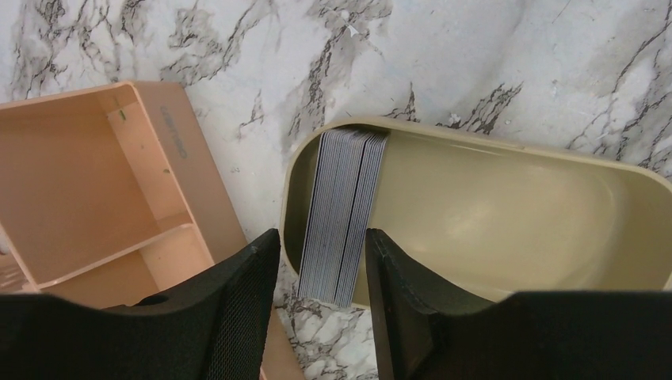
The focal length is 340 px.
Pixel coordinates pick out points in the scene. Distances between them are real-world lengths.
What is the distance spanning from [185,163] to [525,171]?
196 mm

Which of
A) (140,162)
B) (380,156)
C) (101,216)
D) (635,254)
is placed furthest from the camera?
(140,162)

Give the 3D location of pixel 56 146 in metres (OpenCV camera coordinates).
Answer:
(-0.157, -0.026, 0.189)

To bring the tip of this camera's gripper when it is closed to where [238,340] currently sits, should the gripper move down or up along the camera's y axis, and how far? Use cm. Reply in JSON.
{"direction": "down", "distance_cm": 1.8}

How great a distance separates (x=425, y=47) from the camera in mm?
187

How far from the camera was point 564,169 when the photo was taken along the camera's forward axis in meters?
0.192

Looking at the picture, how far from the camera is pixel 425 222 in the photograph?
0.212 metres

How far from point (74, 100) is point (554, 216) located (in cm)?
27.2

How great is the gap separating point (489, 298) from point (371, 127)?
0.449ft

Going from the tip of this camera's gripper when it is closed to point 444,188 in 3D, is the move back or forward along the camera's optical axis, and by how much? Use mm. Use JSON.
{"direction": "forward", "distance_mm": 55}

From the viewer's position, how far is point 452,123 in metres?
0.195

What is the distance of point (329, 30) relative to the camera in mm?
192

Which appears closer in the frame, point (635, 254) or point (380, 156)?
point (380, 156)

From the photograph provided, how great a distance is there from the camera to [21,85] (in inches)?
9.21

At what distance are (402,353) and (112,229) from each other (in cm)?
20.3

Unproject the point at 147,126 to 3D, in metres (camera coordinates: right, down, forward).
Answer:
(-0.126, -0.045, 0.223)

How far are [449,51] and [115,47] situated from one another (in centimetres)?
20.5

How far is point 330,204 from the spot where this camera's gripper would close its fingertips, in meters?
0.017

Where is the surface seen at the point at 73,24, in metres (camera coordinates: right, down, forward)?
(-0.169, -0.108, 0.216)

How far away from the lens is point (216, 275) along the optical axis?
0.301 feet

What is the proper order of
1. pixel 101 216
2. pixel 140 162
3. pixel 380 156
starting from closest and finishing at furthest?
pixel 380 156 < pixel 101 216 < pixel 140 162

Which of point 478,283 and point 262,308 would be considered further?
point 478,283

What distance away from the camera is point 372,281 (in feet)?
0.403

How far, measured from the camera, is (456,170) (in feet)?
0.657

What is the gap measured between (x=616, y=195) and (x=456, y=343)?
7.84 inches

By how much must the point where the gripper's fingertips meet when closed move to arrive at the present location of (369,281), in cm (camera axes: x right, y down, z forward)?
(1.9, 1.6, -1.3)
